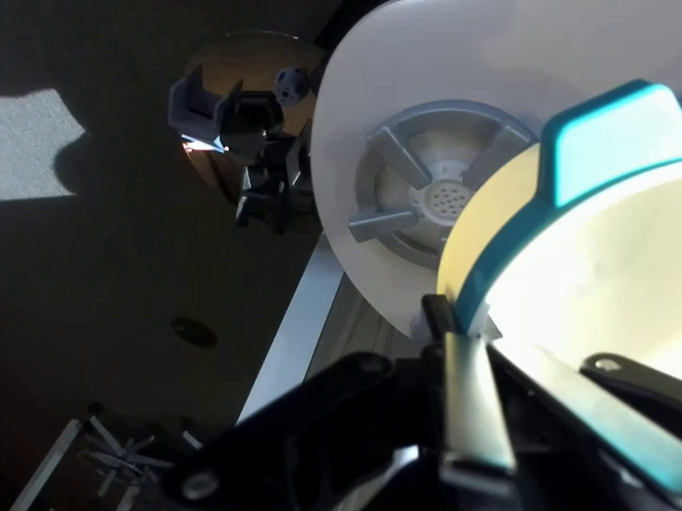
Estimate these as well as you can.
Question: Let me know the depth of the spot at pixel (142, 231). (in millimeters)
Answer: It's about 1930 millimeters away.

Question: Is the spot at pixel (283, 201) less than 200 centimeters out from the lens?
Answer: yes

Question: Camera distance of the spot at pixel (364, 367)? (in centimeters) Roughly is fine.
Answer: It's 11 centimeters away.

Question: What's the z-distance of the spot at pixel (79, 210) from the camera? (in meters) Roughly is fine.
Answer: Roughly 1.95 meters.

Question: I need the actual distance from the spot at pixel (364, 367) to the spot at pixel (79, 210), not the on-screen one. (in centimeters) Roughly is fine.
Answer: It comes to 208 centimeters.

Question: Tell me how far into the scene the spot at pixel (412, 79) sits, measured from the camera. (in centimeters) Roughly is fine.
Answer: Approximately 31 centimeters.

